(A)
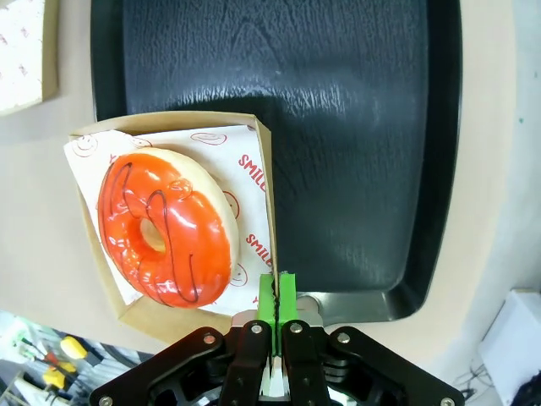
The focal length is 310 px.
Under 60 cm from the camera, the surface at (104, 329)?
yes
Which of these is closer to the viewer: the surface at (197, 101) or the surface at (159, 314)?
the surface at (159, 314)
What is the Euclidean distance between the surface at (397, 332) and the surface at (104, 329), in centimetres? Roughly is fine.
37 cm
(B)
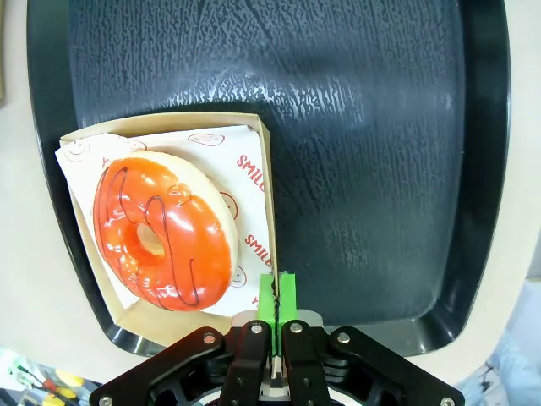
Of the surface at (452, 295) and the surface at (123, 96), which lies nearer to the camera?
the surface at (123, 96)
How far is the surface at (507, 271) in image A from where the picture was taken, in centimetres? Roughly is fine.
119 cm
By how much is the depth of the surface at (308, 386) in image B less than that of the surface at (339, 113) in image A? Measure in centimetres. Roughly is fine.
15 cm
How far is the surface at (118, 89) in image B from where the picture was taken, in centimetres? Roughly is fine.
16 cm
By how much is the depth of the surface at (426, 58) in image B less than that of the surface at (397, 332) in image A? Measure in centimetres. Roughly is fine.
17 cm
